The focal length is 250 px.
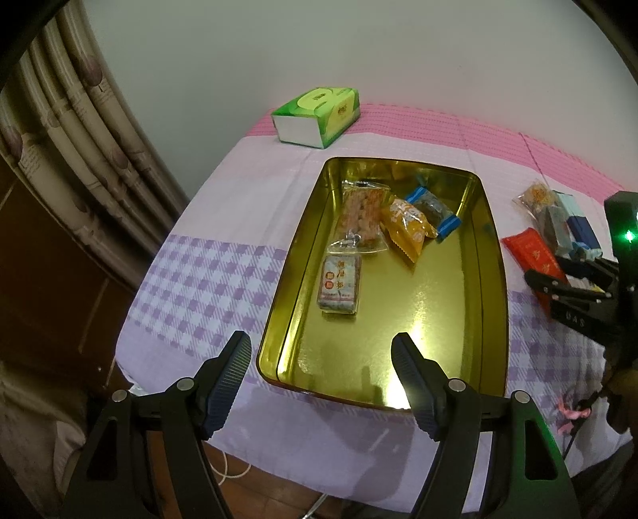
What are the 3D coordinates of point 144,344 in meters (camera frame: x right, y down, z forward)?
(-0.208, 0.087, 0.227)

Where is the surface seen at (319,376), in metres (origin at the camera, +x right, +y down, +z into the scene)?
(0.000, 0.086, 0.188)

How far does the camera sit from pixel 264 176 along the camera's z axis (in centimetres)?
33.4

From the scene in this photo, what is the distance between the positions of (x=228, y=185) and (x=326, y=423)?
335mm

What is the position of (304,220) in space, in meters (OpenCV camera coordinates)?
(-0.013, -0.044, 0.214)

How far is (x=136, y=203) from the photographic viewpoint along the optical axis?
0.674 metres

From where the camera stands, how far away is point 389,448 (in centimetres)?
14.9

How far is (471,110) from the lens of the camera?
34.9 centimetres

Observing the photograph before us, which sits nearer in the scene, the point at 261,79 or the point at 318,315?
the point at 318,315

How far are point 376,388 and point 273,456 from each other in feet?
0.344

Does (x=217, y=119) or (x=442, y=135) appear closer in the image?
(x=442, y=135)

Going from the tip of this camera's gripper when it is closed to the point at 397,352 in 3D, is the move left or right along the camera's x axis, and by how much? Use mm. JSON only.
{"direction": "right", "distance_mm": 35}

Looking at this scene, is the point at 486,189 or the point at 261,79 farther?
the point at 261,79

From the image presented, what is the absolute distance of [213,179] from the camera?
358 millimetres

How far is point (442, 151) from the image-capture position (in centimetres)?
31.2

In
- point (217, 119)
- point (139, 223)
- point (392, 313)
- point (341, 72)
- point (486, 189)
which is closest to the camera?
point (392, 313)

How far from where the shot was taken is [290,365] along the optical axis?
0.642 feet

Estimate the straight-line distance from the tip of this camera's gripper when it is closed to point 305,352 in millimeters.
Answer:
79

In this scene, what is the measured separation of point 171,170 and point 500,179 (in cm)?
100.1

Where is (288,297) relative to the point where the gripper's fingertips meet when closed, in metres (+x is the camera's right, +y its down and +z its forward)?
(-0.026, -0.013, 0.068)

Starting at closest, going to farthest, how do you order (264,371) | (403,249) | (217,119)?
(264,371)
(403,249)
(217,119)

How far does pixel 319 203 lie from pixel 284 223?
5.6cm

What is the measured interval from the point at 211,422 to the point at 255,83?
0.612 meters

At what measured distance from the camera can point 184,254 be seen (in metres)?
0.283

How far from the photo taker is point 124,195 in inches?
23.95

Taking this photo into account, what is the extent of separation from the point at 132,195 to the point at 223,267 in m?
0.728

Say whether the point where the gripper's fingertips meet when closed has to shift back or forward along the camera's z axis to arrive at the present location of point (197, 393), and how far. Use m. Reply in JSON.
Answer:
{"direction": "back", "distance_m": 0.062}
